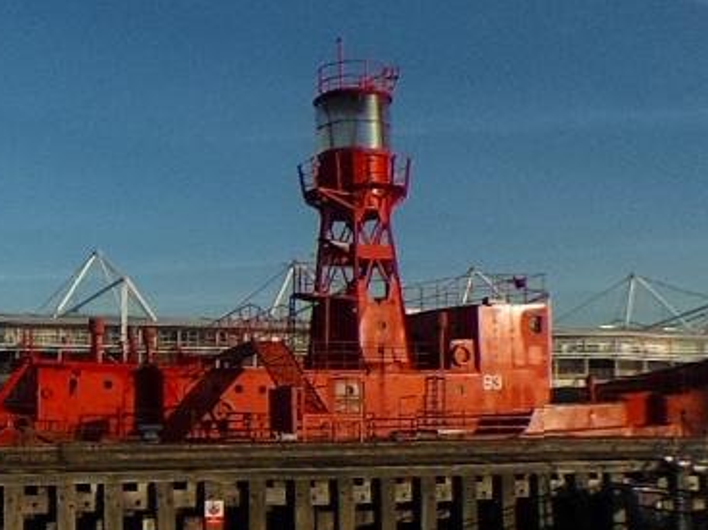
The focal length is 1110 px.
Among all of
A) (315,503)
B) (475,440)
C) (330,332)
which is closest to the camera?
(315,503)

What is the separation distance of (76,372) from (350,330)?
30.7ft

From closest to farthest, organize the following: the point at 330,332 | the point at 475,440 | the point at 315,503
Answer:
the point at 315,503
the point at 475,440
the point at 330,332

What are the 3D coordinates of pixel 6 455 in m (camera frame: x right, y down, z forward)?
(-8.10, 4.46, 25.48)

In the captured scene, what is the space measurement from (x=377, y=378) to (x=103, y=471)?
13.2 metres

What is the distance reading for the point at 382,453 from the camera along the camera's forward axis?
27.7m

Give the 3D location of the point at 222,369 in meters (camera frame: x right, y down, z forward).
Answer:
(-4.08, 3.24, 34.27)

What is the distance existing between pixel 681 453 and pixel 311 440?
33.9 feet

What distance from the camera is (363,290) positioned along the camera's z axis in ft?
123

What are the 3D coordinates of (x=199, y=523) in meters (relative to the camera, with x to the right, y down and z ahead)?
(-3.51, 5.88, 25.05)

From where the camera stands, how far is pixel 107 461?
82.5 ft

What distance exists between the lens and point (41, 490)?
23.5m

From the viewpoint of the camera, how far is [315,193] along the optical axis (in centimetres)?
3829

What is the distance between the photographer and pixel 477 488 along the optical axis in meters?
27.3

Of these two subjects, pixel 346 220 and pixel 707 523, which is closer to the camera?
pixel 707 523

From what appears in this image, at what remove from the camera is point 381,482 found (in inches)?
1032

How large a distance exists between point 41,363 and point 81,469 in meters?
9.21

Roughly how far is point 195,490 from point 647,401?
66.7 ft

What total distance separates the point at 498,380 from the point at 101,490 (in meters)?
17.1

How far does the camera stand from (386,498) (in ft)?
86.0

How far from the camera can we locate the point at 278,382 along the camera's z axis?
109ft

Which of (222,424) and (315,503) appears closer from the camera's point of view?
(315,503)
